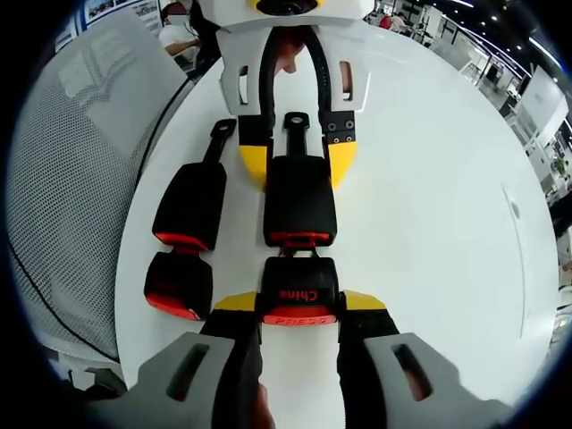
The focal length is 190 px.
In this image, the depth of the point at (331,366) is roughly 0.109 m.
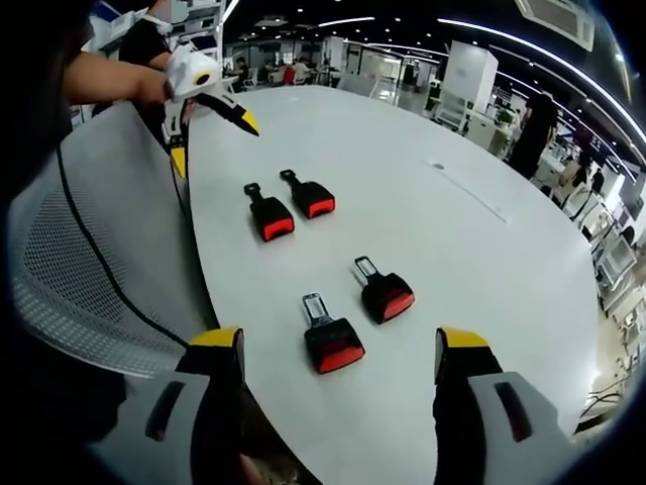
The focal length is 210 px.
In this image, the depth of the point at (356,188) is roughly 0.433 m.
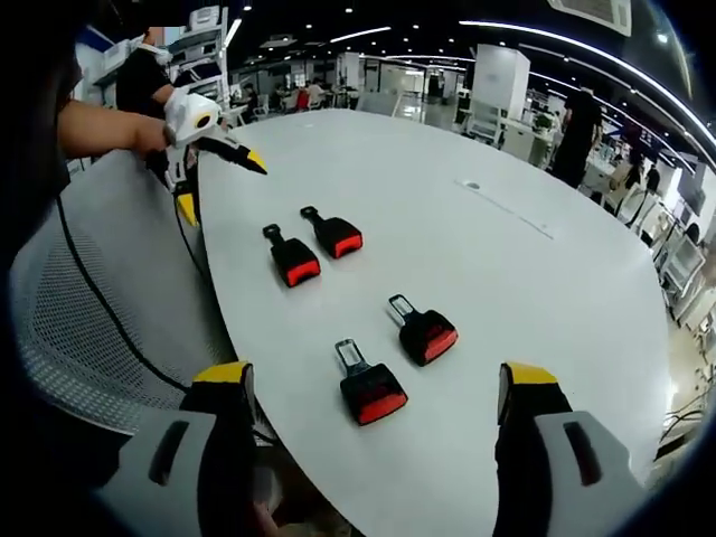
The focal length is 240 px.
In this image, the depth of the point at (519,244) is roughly 0.426 m.
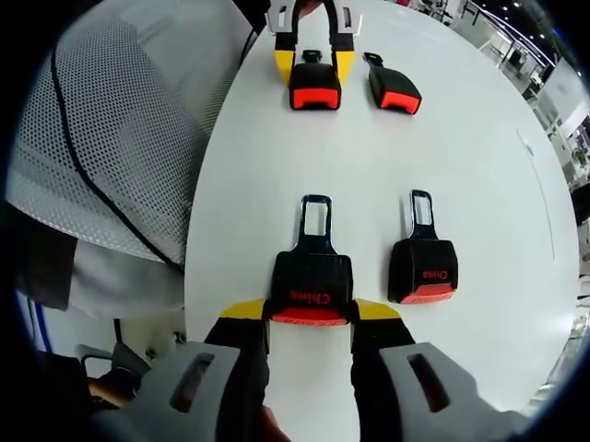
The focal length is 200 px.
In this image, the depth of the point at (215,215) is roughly 0.152 m.
